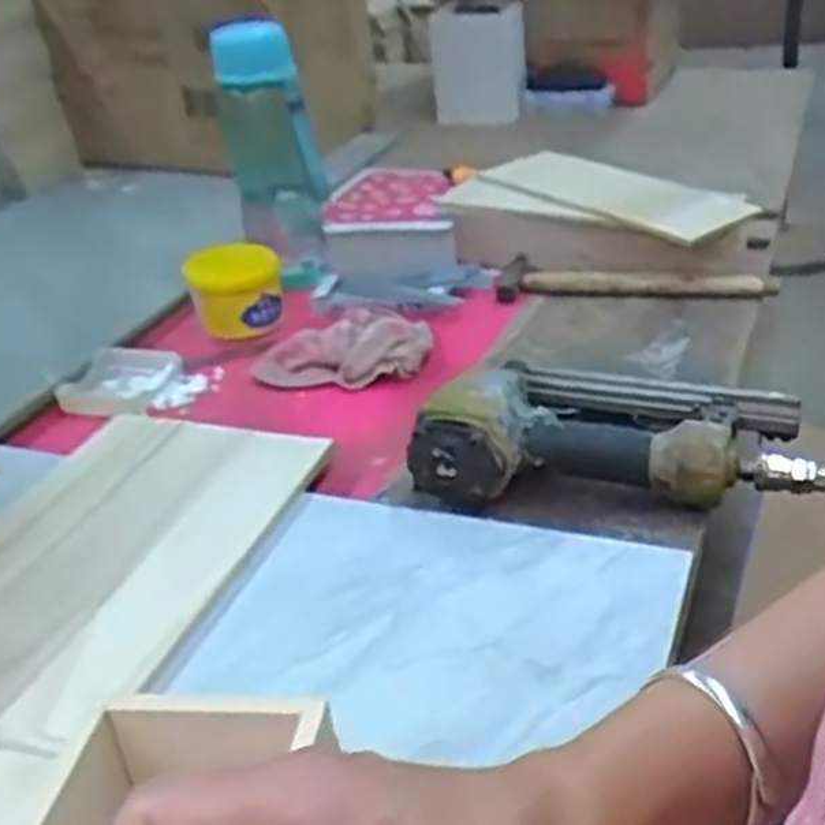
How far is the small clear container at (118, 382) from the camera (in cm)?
81.3
